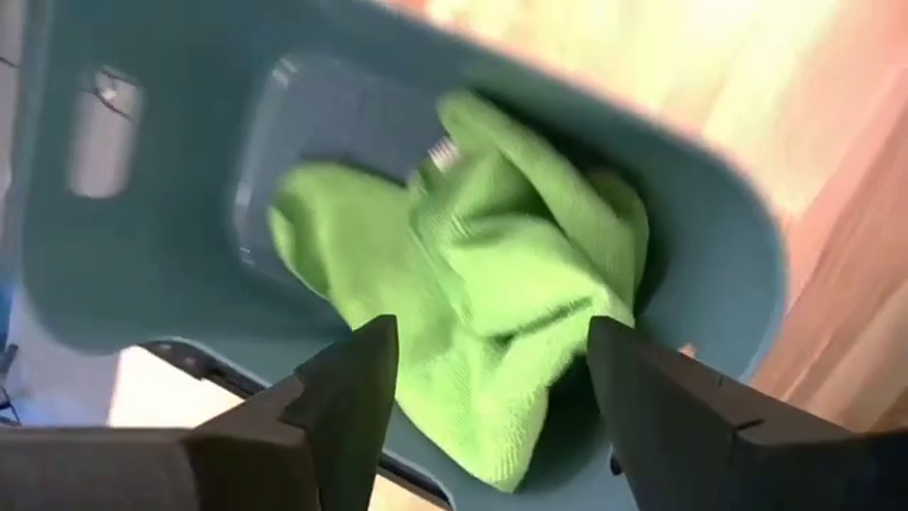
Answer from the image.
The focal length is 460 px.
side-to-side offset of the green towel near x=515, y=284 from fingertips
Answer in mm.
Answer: right 13 millimetres
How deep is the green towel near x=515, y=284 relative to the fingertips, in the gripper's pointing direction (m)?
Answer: approx. 0.073 metres
